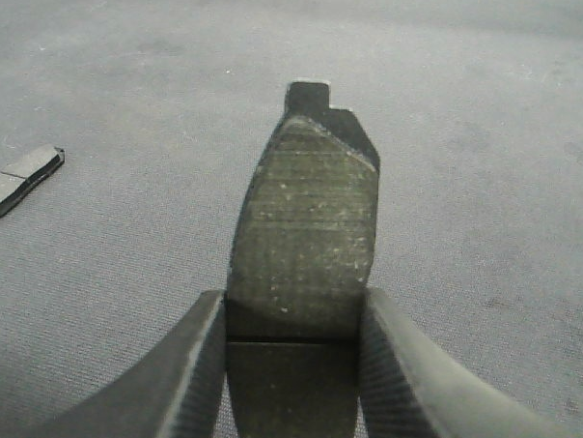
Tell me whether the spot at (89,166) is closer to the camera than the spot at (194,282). no
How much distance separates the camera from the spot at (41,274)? 38.8 centimetres.
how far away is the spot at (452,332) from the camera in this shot 34.9 centimetres, roughly.
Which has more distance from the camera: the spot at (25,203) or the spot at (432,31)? Farther: the spot at (432,31)
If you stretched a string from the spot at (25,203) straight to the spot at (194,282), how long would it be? That's roughly 19.3 centimetres.
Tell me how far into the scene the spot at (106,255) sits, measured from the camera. Close to 40.2 centimetres.
